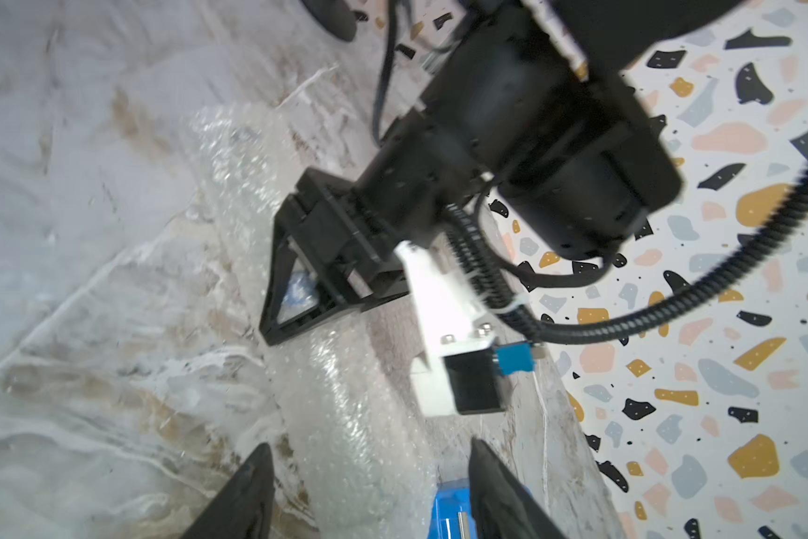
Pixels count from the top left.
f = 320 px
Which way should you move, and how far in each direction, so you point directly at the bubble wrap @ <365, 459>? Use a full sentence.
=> The horizontal and vertical correction to target the bubble wrap @ <365, 459> is 0.2 inches to the left and 3.1 inches down.
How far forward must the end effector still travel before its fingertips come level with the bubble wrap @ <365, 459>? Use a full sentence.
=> Along the tool axis, the bubble wrap @ <365, 459> sits beyond the tool tip by 2.1 inches.
